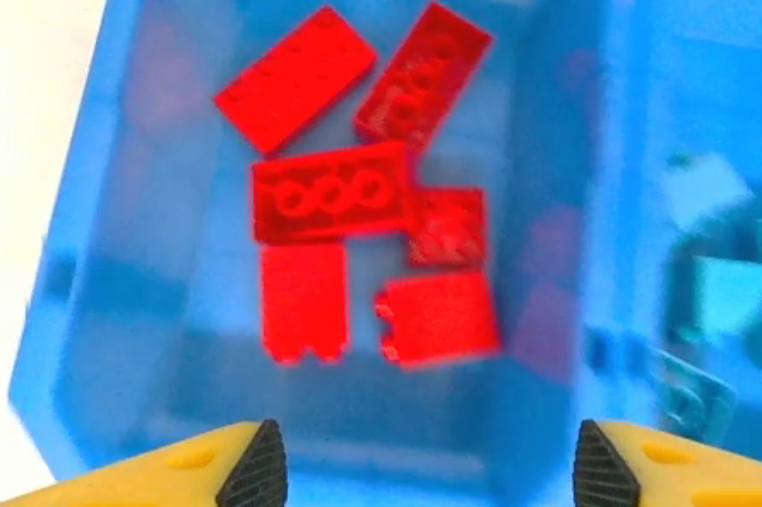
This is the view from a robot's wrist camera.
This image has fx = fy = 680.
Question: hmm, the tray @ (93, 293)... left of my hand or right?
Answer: Left.

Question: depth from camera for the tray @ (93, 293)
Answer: 18.0 cm.

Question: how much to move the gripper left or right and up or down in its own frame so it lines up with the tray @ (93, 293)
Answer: 8.9 cm left, then 2.7 cm down.

